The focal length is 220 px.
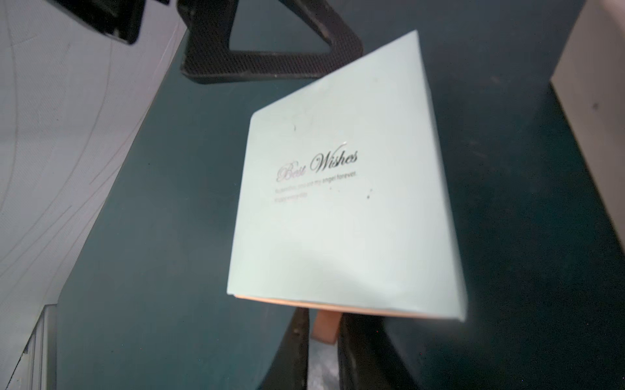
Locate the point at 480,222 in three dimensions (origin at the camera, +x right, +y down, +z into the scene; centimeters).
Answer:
(6.7, 1.1, 8.8)

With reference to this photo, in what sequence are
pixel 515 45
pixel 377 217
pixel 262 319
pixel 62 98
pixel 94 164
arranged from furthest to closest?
pixel 94 164 → pixel 62 98 → pixel 262 319 → pixel 515 45 → pixel 377 217

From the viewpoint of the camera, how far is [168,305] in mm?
187

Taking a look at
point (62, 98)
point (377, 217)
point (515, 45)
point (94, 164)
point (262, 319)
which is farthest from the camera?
point (94, 164)

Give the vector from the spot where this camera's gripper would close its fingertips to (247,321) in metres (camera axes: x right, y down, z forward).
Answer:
(-0.046, 0.024, 0.043)

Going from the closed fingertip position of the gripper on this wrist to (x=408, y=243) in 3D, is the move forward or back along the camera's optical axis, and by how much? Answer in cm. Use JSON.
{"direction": "back", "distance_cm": 2.7}

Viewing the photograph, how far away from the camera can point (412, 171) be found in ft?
0.24

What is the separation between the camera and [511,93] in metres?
0.09

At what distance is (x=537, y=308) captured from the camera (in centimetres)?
7.3

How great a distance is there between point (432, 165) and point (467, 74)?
6.8cm

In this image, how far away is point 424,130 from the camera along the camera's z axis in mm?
76

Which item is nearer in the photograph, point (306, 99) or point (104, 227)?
point (306, 99)

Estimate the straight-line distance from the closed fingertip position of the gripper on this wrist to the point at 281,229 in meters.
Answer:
0.04

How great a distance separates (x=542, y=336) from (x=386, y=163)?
72 mm

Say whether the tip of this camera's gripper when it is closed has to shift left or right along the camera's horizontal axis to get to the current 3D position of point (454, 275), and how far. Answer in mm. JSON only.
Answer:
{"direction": "right", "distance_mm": 32}

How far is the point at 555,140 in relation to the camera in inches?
3.24

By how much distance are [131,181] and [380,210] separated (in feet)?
1.28

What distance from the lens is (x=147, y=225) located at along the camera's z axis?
25.5 centimetres

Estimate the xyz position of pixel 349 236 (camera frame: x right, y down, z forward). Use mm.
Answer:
(13, 15, 80)

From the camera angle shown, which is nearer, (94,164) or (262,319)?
(262,319)

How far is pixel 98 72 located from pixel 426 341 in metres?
0.50

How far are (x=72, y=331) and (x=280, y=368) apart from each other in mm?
398

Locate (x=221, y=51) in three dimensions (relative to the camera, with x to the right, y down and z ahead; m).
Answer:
(-0.044, -0.064, 0.105)

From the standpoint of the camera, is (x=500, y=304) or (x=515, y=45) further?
(x=515, y=45)

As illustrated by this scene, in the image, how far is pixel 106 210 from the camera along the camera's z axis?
1.171 ft

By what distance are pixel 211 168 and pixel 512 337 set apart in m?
0.23

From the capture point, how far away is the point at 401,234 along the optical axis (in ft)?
0.23
